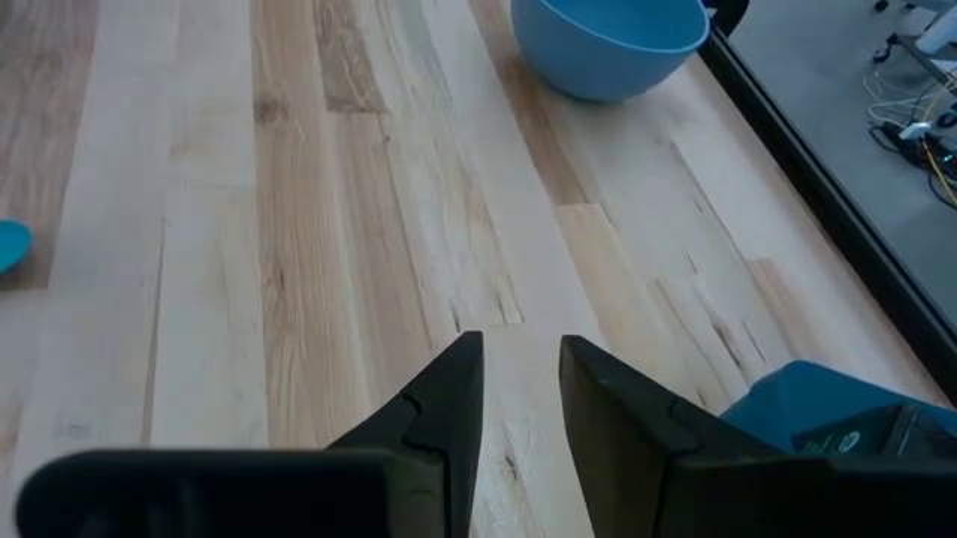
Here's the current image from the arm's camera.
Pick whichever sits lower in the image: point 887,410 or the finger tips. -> point 887,410
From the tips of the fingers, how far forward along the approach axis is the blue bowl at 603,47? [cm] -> 24.9 cm
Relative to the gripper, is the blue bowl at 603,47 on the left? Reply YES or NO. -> NO
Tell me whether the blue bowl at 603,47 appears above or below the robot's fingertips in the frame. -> above
